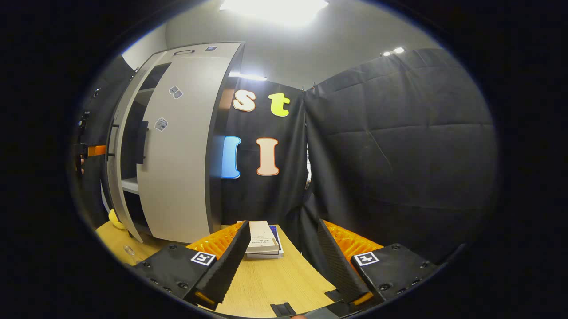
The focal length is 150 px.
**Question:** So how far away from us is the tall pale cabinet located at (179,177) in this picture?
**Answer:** 0.372 meters

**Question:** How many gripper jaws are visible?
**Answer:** There are two gripper jaws.

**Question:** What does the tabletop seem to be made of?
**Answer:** It seems to be made of light wood or a wood-look laminate.

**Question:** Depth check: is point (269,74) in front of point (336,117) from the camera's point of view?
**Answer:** no

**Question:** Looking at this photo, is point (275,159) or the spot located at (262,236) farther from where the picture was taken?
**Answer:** point (275,159)

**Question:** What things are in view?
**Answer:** Gripper jaws, pale cabinet, black curtains, colourful letter shapes, table, box-like stack, ceiling light

